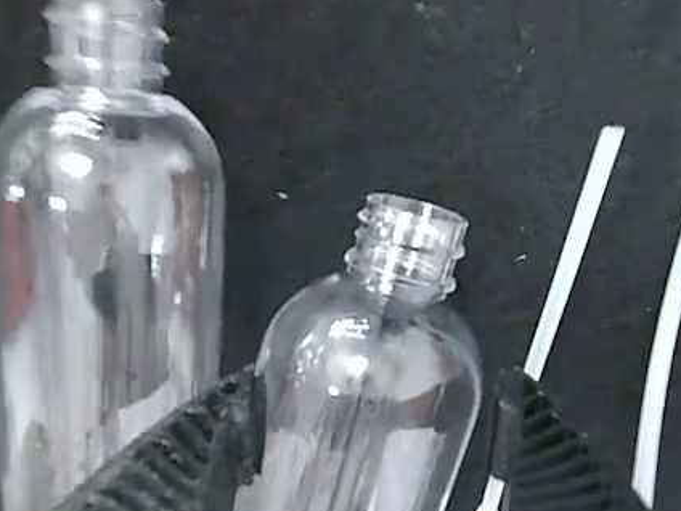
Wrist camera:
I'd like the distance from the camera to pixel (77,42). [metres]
0.126 metres.
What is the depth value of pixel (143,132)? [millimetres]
129 millimetres.
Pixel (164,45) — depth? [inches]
5.6 inches.
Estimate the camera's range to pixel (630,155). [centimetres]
14.0 centimetres.
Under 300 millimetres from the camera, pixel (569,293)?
Yes.
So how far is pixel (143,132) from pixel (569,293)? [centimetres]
8.7 centimetres.
